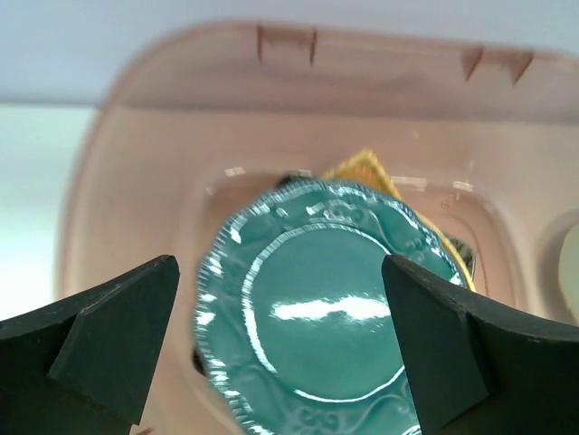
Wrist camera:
Who's farther from the camera here, the point at 24,263 or the point at 543,367? Answer: point at 24,263
Who's farther from the camera here, the point at 440,42 or the point at 333,113? Answer: point at 333,113
Who's farther from the camera here, the point at 51,271 or the point at 498,131? Answer: point at 498,131
Camera-to-point at 493,82 range? [millimetres] Roughly is fine. Just the number. Answer: 304
Distance from the point at 24,263 to the point at 333,113? [millimetres] Roughly is fine. Just the number. Answer: 334
What's the distance between the point at 440,42 and the point at 498,131? [millimetres] Roughly is fine. Just the number. Answer: 228
How far apart, point to point, are the point at 493,82 and the point at 543,367? [millimetres] Roughly is fine. Just the number. Answer: 317
